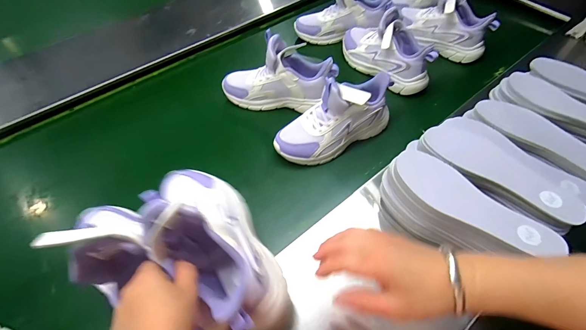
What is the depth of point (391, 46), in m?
0.64
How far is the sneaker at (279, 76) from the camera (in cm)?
62.8
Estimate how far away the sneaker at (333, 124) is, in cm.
55.5
